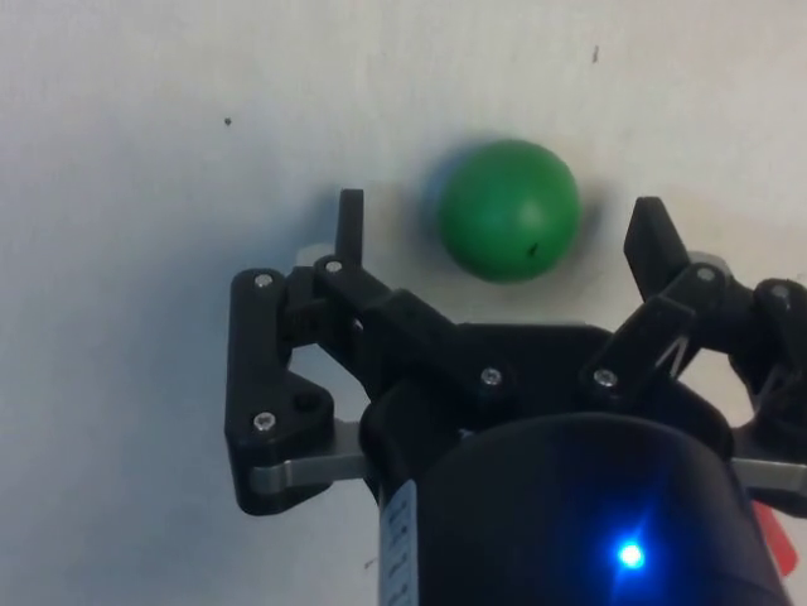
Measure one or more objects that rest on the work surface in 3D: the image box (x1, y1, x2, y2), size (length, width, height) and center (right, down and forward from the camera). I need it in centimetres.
1. green ball: [438, 140, 580, 283], [4.0, 3.5, 4.2], [3.1, -3.3, 24.0] cm

